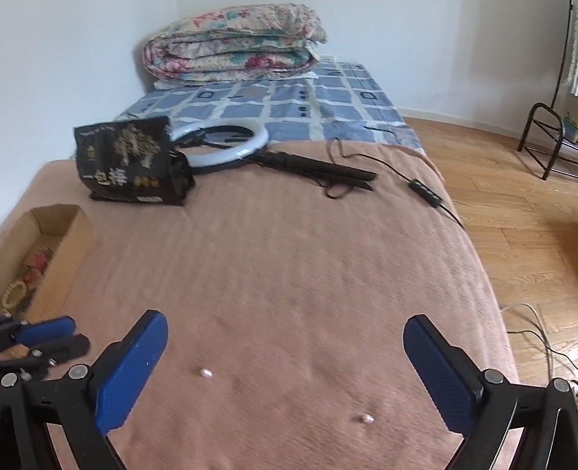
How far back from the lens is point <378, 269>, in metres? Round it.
about 0.35 metres
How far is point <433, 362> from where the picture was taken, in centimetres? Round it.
about 8 centimetres
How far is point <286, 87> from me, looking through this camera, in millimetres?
about 952 millimetres
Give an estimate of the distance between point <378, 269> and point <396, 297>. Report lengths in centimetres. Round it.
about 5 centimetres
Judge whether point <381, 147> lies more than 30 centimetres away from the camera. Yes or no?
yes
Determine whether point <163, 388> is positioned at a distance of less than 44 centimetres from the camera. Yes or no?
yes
